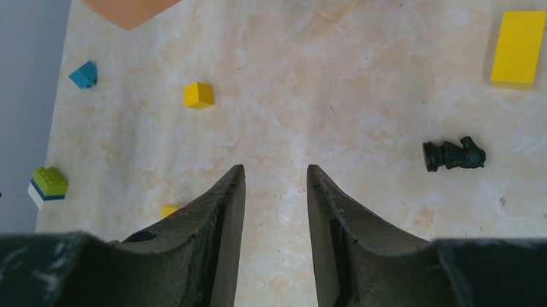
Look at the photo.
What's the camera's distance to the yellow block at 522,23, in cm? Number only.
22.4
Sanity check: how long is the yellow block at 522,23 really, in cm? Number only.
5.3
